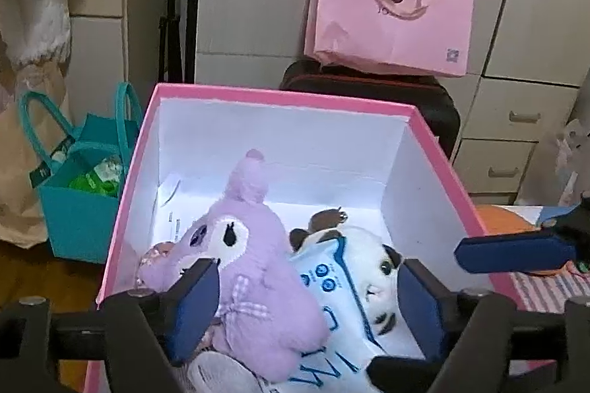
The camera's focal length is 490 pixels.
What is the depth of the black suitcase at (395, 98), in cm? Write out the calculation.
True size ≈ 36.6 cm
Edges: (299, 59), (460, 125)
Size in pixels = √((460 − 299)² + (125 − 59)²) = 174 px
Depth = focal length × true size ÷ size in pixels = 490 × 36.6 ÷ 174 = 103.1 cm
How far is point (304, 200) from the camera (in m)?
0.430
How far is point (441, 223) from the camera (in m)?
0.324
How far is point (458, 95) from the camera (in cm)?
120.1
